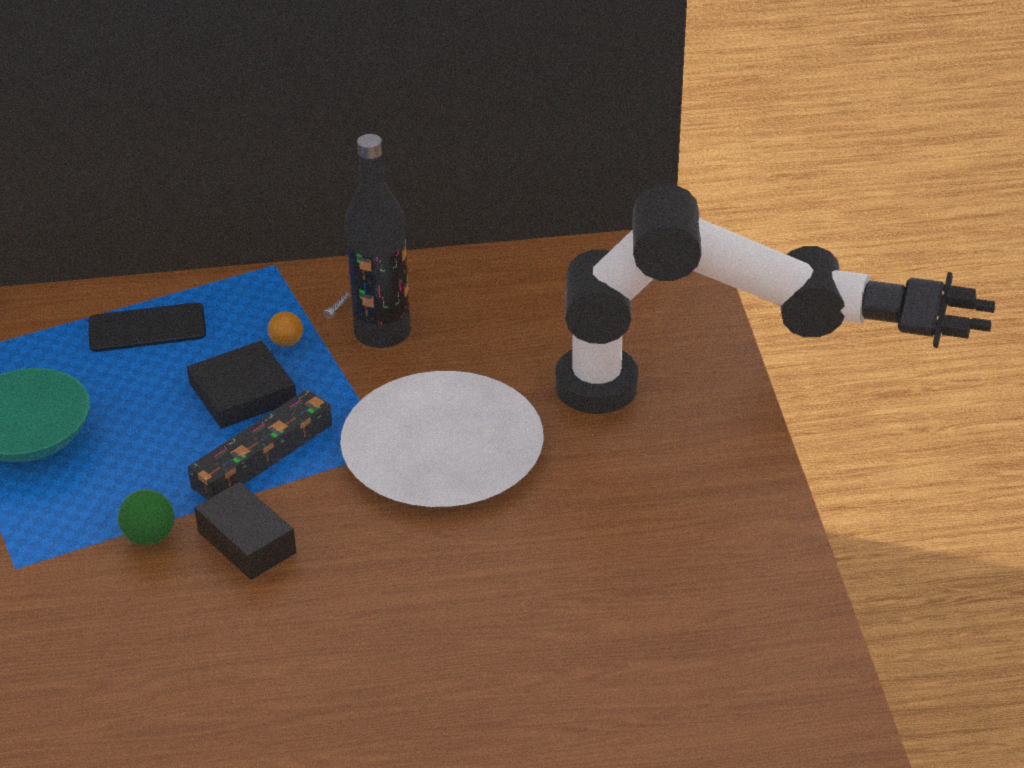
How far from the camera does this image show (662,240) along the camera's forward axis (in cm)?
234.3

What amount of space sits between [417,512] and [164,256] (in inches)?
34.98

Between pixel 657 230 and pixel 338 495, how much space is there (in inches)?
19.74

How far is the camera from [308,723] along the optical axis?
7.020 ft

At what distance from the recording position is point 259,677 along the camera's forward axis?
2.190 metres

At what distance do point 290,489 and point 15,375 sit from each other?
402mm

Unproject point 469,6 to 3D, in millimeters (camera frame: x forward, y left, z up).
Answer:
(2870, 61, 546)

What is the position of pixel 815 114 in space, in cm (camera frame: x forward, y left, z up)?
(457.1, -69.9, 62.1)

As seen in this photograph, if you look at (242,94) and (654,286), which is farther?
(242,94)

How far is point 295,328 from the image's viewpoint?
102.37 inches

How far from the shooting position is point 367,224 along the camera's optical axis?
2.499 meters

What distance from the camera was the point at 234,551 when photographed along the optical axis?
2.301 metres

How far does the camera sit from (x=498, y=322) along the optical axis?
266.1 centimetres

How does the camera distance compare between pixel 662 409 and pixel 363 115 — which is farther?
pixel 363 115

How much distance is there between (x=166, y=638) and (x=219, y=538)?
0.143m

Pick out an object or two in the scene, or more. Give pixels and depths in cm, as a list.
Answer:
- phone [146, 327]: 264.8 cm
- box [245, 530]: 230.6 cm

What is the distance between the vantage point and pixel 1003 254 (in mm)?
4156

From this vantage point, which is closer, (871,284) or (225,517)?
(225,517)
